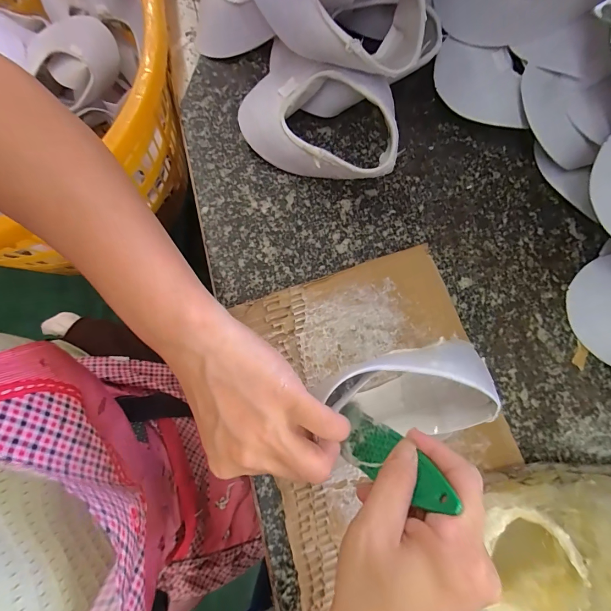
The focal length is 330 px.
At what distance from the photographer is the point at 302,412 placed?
0.551 feet

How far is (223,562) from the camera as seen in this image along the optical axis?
13.96 inches

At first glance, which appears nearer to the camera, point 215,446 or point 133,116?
point 215,446

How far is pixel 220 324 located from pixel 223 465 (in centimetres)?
7.6

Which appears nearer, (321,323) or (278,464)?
(278,464)

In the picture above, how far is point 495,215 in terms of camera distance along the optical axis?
1.098 feet

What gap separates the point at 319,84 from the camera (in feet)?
1.015

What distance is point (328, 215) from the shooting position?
0.325 meters

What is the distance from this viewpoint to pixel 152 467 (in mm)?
313

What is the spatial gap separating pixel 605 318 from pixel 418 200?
0.199 meters

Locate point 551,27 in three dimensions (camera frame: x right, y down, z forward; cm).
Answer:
(21.6, -24.5, 29.1)

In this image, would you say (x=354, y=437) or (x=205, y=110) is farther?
(x=205, y=110)

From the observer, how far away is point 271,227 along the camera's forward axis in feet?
1.050

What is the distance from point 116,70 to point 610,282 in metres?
0.771

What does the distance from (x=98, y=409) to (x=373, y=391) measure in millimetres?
223

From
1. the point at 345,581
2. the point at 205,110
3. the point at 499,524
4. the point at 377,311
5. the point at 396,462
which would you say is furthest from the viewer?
the point at 205,110

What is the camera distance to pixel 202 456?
1.207 ft

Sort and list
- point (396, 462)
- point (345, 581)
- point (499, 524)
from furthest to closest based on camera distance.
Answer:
point (499, 524) → point (396, 462) → point (345, 581)

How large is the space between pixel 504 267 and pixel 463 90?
188 mm

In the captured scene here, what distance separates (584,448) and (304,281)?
0.286 metres

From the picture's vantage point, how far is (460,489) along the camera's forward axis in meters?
0.157

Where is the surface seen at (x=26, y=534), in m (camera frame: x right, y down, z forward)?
(-0.149, 0.122, 0.175)

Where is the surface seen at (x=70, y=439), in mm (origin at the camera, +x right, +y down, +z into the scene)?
(-151, 86, 209)
